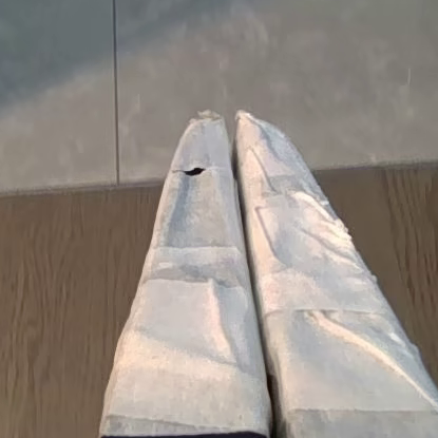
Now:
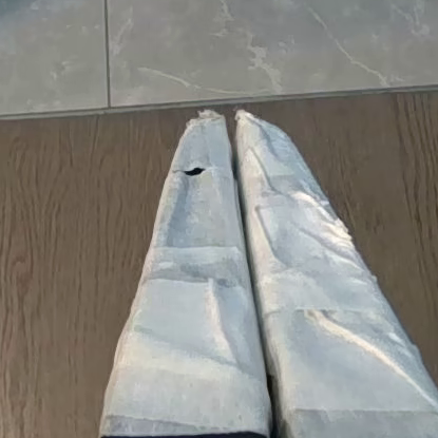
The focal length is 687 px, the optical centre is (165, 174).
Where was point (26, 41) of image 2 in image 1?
[42, 123]
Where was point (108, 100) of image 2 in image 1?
[117, 177]
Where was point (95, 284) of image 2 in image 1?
[102, 347]
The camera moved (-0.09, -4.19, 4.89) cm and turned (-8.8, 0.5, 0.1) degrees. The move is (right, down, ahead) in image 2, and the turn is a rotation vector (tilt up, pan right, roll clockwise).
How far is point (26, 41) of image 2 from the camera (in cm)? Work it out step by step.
Same point in image 1: (42, 123)
Lens distortion: small
With the camera's turn undone = (42, 123) rotated by (8.8, -0.5, -0.1) degrees = (33, 15)
Disparity in y = 15 - 41 = -26 px
Pixels from centre = 15 - 174 = -159 px
Depth = (focal length * move down - pixels from centre * move ahead) / disparity = (687 * (-4.19) - (-159) * 4.89) / (-26) = (-2878.53 - (-777.51)) / (-26) = -2101.02 / (-26) = 80.8 cm
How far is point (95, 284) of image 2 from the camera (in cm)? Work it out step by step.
Same point in image 1: (102, 347)
Lens distortion: small
With the camera's turn undone = (102, 347) rotated by (8.8, -0.5, -0.1) degrees = (98, 238)
Disparity in y = 238 - 284 = -46 px
Pixels from centre = 238 - 174 = 64 px
Depth = (focal length * move down - pixels from centre * move ahead) / disparity = (687 * (-4.19) - 64 * 4.89) / (-46) = (-2878.53 - 312.96) / (-46) = -3191.49 / (-46) = 69.4 cm
